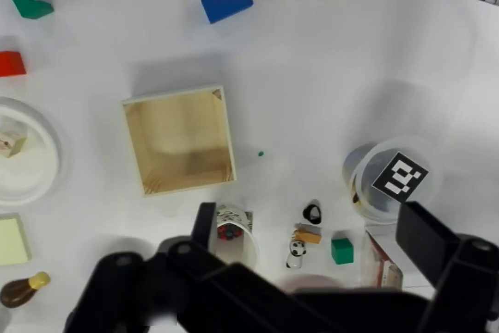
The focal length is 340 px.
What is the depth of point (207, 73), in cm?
48.3
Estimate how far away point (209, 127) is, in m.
0.504
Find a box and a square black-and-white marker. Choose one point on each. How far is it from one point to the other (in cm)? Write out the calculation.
Box: pixel (178, 121), depth ≈ 49.9 cm
Square black-and-white marker: pixel (404, 174), depth ≈ 45.9 cm
Gap across the image ≈ 32.2 cm
Depth gap = 49.9 - 45.9 = 4.0 cm
Distance = √(gap across the image² + depth gap²) = √(32.2² + 4.0²) = 32.4 cm
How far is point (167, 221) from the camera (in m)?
0.551
